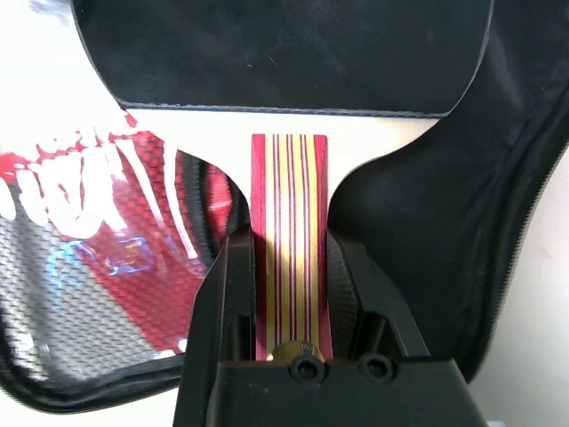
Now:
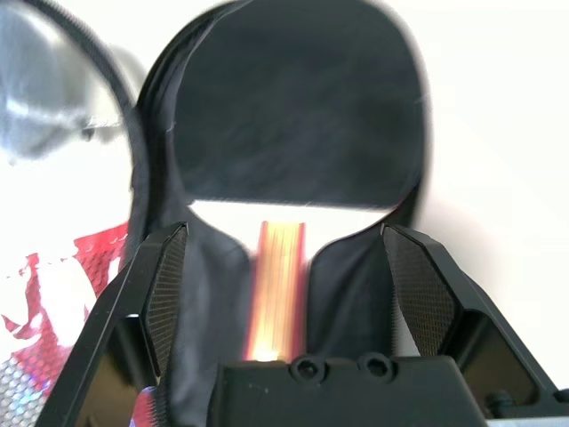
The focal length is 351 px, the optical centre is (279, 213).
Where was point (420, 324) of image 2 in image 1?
on the gripper
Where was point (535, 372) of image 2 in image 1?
on the gripper
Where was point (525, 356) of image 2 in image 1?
on the gripper
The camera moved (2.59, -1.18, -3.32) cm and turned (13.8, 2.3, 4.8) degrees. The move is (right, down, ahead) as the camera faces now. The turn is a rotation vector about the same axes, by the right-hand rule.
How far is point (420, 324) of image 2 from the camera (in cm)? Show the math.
Same point in image 1: it moves with the camera, so can't triangulate
Estimated depth ≈ 10.6 cm
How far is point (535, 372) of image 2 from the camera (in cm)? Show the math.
Same point in image 1: it moves with the camera, so can't triangulate
Estimated depth ≈ 6.9 cm
